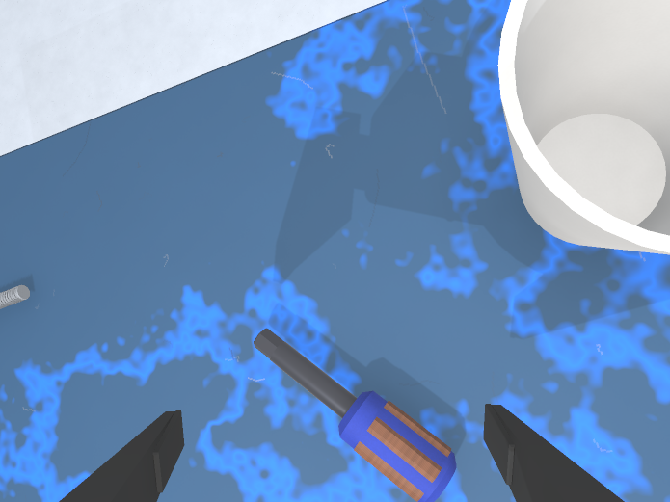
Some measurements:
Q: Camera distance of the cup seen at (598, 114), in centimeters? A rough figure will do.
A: 19 centimeters
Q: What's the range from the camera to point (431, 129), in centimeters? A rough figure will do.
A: 21 centimeters
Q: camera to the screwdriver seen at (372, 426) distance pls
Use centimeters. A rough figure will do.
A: 19 centimeters
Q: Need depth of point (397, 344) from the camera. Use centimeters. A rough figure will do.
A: 21 centimeters
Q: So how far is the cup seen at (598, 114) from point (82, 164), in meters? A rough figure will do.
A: 0.24 meters
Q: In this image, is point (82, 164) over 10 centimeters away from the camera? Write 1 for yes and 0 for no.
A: 1
